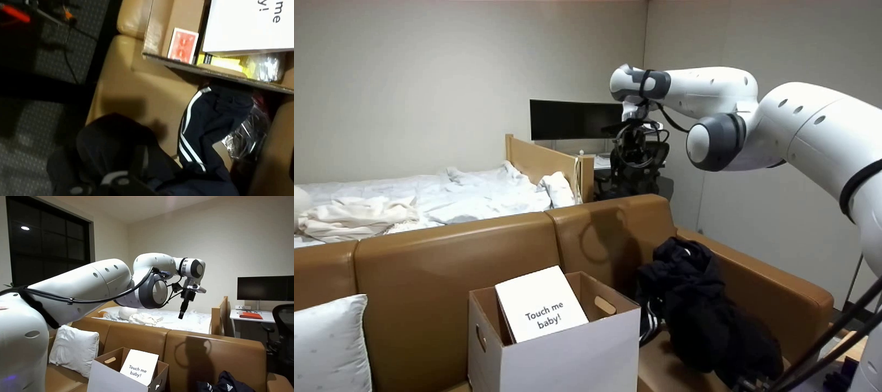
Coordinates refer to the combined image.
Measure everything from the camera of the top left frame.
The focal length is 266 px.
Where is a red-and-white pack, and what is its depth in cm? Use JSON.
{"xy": [182, 45], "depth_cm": 70.7}
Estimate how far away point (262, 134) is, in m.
0.639
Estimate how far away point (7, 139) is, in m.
1.402
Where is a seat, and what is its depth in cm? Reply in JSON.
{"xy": [151, 84], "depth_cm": 74.9}
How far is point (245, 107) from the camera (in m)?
0.624
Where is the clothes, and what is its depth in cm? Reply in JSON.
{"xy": [206, 190], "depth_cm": 51.4}
